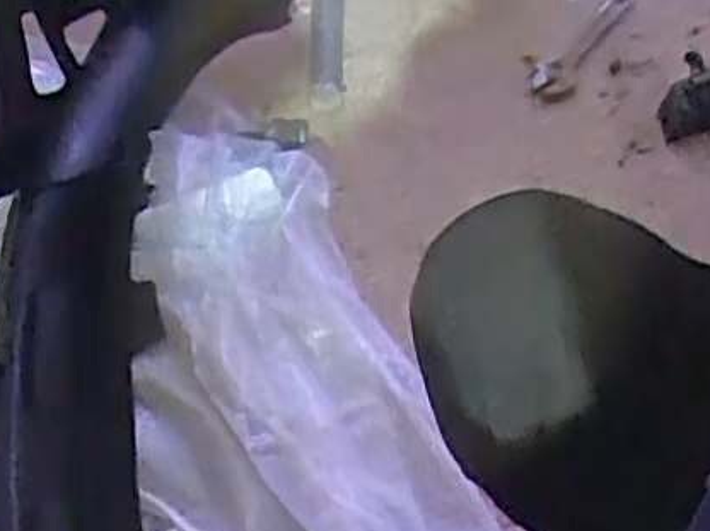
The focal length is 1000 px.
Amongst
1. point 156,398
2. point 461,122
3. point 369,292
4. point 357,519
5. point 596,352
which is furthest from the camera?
point 461,122

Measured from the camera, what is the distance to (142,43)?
3.928 feet

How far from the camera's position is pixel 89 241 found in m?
1.111

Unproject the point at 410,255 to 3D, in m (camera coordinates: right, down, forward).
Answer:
(0.065, -0.012, 1.172)

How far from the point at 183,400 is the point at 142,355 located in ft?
0.330

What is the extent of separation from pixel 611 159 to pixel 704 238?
0.163 m

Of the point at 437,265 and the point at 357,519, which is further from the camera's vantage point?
the point at 357,519

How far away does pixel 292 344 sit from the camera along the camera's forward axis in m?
1.041

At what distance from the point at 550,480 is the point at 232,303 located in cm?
59.3

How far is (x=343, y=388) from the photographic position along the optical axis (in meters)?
1.000

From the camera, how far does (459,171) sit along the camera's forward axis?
1274mm

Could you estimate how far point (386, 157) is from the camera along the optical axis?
4.105 feet

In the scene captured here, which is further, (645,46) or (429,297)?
(645,46)

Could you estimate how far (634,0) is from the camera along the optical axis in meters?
1.448

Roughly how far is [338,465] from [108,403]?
10.90 inches

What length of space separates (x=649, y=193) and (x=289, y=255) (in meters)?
0.438

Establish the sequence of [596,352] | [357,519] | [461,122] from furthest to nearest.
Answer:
[461,122] > [357,519] > [596,352]

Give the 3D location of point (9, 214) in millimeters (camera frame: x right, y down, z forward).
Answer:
(-374, -55, 1084)

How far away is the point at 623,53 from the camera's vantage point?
1381 mm

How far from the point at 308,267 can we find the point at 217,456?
25.4 centimetres

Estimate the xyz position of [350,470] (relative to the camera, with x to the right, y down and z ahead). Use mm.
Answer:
(-4, 190, 931)

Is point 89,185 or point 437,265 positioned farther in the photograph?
point 89,185

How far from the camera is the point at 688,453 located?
54.3cm
